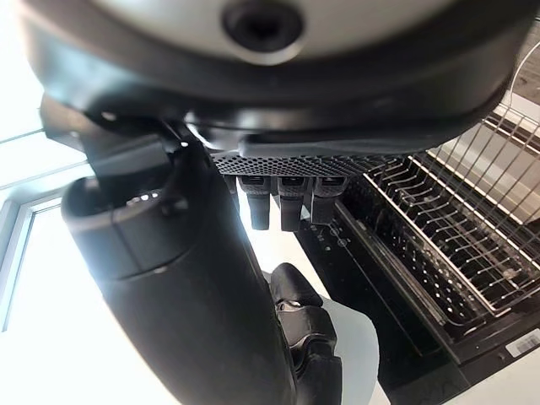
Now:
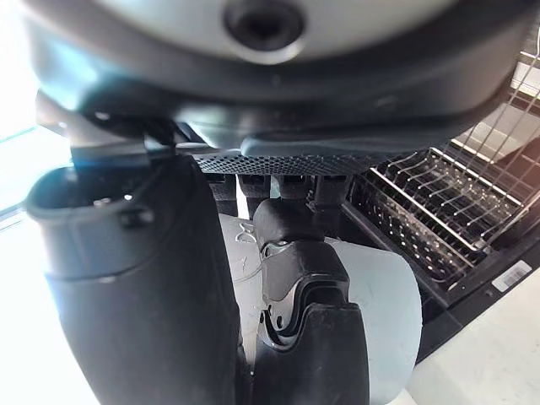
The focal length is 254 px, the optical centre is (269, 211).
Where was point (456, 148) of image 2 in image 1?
[488, 205]
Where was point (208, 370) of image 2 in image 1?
on the gripper
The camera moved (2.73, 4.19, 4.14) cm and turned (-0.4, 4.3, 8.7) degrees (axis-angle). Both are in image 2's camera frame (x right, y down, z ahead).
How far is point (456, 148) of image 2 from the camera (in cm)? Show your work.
In image 1: (488, 205)
Lens distortion: small
Corrected for the turn = (488, 205) rotated by (0.4, -4.3, -8.7) degrees = (454, 174)
Parallax in y = 174 - 148 = 26 px
Pixels from centre = 174 - 211 = -37 px
Depth = (focal length * move down - pixels from centre * move ahead) / parallax = (254 * 4.19 - (-37) * 4.14) / 26 = (1064.26 - (-153.18)) / 26 = 1217.44 / 26 = 46.8 cm
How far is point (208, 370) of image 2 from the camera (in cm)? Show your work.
In image 1: it moves with the camera, so can't triangulate
Depth by eye ~ 6.4 cm
